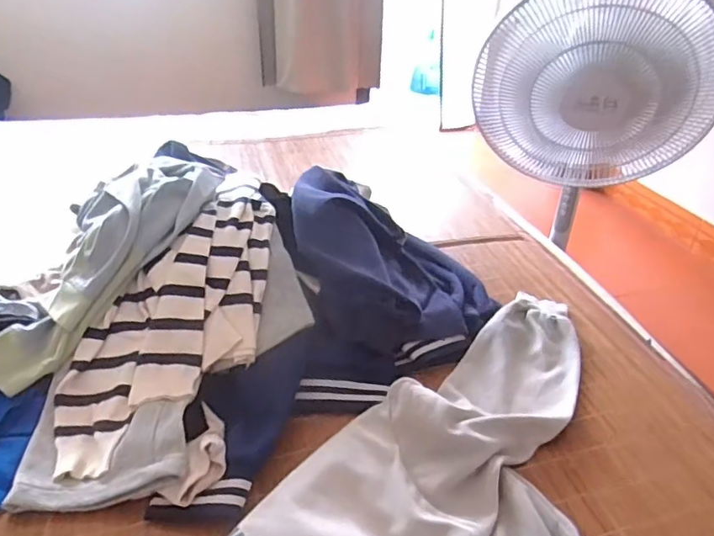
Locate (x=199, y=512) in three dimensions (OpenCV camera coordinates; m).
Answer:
(-0.170, 0.266, 0.617)

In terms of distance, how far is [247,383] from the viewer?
75.2cm

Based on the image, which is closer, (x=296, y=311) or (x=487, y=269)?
(x=296, y=311)

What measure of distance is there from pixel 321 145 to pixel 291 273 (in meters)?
0.824

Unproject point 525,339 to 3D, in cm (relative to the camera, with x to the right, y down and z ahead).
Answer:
(25.8, 10.9, 83.7)

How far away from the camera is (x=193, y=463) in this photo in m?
0.628

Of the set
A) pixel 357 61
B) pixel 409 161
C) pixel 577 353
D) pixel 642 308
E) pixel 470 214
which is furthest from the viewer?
pixel 357 61

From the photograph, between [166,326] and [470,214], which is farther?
[470,214]

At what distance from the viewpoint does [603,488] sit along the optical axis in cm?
62.4

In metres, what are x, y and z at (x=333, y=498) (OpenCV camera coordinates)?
(-0.025, 0.250, 0.606)

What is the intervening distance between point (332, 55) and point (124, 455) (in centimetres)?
222.5

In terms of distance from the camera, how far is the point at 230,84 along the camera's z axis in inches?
106.66

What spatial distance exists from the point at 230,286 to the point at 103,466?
27.1 cm

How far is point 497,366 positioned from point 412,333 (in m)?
0.132

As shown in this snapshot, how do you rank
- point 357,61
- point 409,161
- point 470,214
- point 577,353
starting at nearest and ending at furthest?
point 577,353 → point 470,214 → point 409,161 → point 357,61

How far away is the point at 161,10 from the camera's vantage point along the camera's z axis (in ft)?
8.216

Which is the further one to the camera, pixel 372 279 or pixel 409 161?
pixel 409 161

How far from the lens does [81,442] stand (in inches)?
26.79

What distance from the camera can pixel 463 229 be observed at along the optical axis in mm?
1178

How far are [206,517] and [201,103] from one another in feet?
8.105

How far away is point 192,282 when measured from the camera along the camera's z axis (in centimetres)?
79.0

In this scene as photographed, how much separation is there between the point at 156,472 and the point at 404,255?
554mm

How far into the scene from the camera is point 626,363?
80.8 cm
